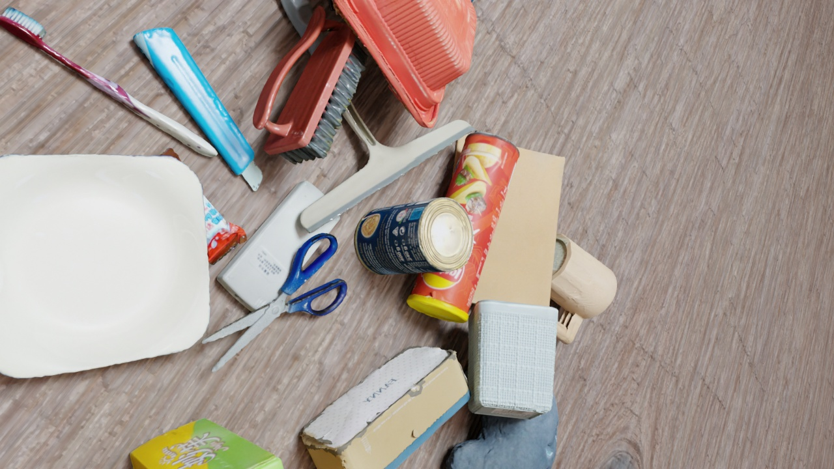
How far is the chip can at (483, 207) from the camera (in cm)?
69.1
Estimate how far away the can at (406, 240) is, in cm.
62.6
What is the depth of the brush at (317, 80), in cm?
54.9
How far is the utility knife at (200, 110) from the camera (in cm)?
54.3
